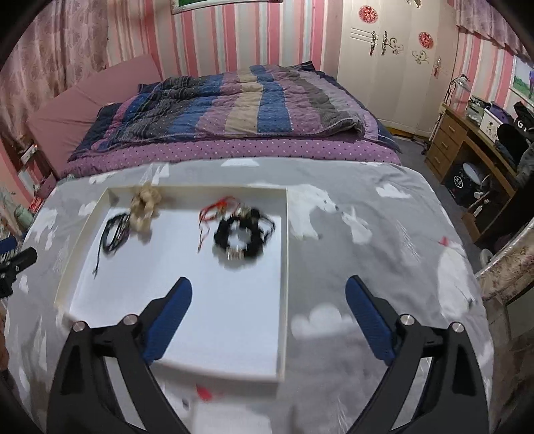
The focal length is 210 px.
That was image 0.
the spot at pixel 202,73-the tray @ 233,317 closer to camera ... The tray @ 233,317
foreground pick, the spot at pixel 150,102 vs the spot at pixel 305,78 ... The spot at pixel 150,102
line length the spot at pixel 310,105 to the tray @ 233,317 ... 48.2 in
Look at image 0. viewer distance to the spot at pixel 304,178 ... 13.7 in
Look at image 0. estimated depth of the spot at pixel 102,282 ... 8.6 in
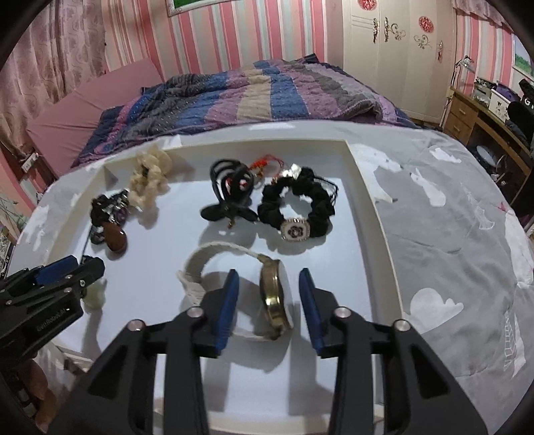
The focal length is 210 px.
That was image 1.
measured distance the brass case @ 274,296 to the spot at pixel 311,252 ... 2.6 in
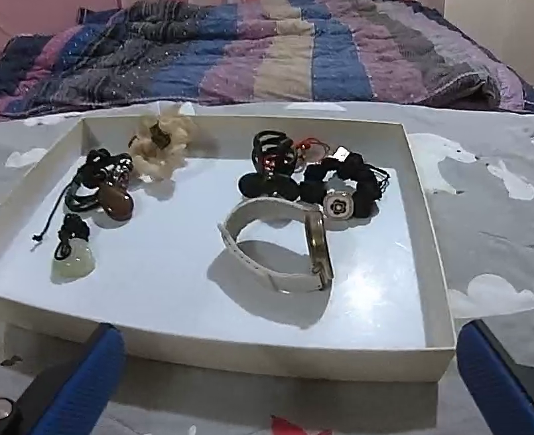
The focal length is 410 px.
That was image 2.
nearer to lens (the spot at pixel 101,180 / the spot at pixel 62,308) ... The spot at pixel 62,308
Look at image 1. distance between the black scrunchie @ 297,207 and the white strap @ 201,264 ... 3.9 in
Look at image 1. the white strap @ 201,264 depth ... 5.5 in
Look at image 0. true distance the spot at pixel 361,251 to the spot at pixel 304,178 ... 6.3 in
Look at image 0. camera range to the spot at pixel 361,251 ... 10.2 in
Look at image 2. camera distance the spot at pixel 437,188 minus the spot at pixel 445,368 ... 5.7 in
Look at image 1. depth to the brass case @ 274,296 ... 3.9 in
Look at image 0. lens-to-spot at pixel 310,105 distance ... 42.8 in
